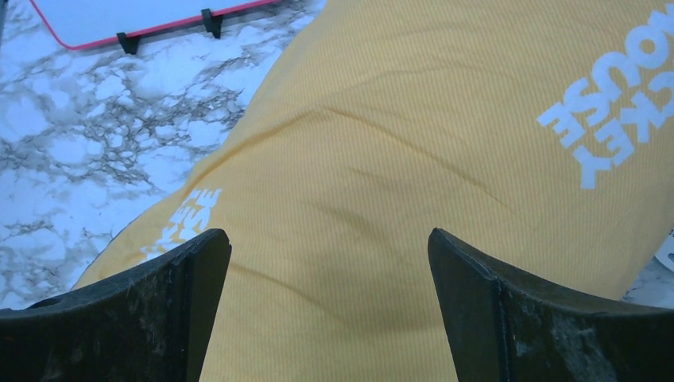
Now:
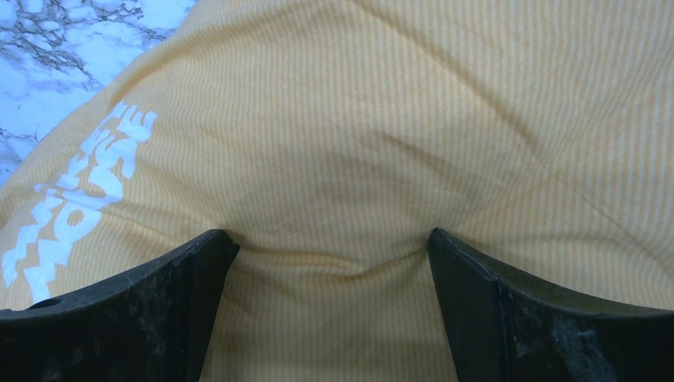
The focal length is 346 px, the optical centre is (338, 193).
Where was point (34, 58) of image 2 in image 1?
[114, 177]
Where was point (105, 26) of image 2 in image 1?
[164, 149]
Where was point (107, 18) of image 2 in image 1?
[166, 144]
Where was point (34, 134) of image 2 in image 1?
[110, 232]
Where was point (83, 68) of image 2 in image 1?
[148, 179]
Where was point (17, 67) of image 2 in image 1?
[101, 185]
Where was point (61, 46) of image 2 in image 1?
[133, 167]
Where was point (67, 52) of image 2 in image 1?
[137, 170]
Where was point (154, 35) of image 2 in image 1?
[198, 151]
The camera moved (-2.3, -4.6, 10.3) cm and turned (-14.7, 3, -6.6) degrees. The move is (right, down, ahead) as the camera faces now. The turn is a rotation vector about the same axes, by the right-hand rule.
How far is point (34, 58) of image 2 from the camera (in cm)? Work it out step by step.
Match in image 1: (114, 177)
Lens distortion: small
With the camera's turn undone = (114, 177) rotated by (14.7, -3, 6.6) degrees = (82, 53)
Parallax in x = 82 - 34 = 48 px
Pixels from centre = 82 - 338 = -256 px
Depth = (focal length * move right - pixels from centre * move ahead) / parallax = (346 * (-2.3) - (-256) * 10.3) / 48 = (-795.8 - (-2636.8)) / 48 = 1841 / 48 = 38.4 cm
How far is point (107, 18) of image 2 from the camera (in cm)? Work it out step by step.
Match in image 1: (166, 144)
Lens distortion: small
With the camera's turn undone = (166, 144) rotated by (14.7, -3, 6.6) degrees = (140, 21)
Parallax in x = 140 - 107 = 33 px
Pixels from centre = 140 - 338 = -198 px
Depth = (focal length * move right - pixels from centre * move ahead) / parallax = (346 * (-2.3) - (-198) * 10.3) / 33 = (-795.8 - (-2039.4)) / 33 = 1243.6 / 33 = 37.7 cm
